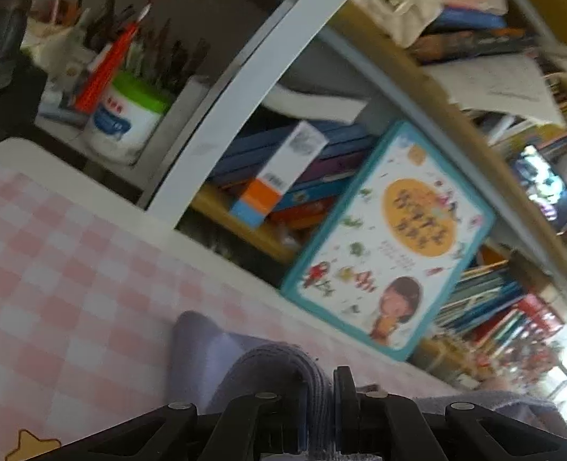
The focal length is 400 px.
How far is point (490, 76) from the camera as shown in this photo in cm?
42.8

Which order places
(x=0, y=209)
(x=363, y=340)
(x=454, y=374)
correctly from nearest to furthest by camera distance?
(x=0, y=209) < (x=363, y=340) < (x=454, y=374)

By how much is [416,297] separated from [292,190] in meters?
0.239

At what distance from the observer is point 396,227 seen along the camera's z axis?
527mm

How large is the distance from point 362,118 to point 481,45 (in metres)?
0.209

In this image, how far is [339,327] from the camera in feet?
1.725

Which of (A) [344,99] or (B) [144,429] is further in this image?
(A) [344,99]

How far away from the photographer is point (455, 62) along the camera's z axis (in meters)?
0.462

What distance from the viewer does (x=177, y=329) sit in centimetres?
29.7

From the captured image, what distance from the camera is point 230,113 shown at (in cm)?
41.5

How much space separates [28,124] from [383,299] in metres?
0.530

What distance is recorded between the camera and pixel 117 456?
6.4cm

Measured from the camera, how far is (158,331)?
0.297 m

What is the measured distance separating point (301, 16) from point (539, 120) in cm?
33.2

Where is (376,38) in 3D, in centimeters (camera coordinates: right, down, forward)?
(10.1, -22.7, 41.6)

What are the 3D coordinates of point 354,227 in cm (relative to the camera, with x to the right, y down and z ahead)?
(9.2, -0.4, 50.9)

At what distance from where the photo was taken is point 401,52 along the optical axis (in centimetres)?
42.3

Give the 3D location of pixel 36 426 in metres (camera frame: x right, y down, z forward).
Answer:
(-0.135, 0.097, 0.161)

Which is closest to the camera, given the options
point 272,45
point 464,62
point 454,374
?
point 272,45

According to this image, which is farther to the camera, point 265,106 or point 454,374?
point 454,374

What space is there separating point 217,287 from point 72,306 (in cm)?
18.2

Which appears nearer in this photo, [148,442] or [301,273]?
[148,442]

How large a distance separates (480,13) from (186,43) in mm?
465
